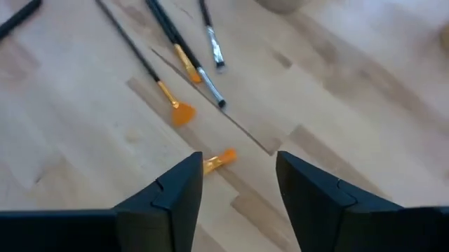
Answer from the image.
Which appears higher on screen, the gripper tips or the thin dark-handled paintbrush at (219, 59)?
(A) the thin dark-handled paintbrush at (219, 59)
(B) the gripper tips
(A)
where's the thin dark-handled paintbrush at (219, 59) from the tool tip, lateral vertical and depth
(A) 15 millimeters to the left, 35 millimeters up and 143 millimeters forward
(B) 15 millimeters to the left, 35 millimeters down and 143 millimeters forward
(A)
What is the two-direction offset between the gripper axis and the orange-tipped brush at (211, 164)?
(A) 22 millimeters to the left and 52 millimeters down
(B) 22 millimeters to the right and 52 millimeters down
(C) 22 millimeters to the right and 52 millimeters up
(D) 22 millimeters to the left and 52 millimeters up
(A)
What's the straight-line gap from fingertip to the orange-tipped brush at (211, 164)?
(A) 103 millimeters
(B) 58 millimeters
(A)
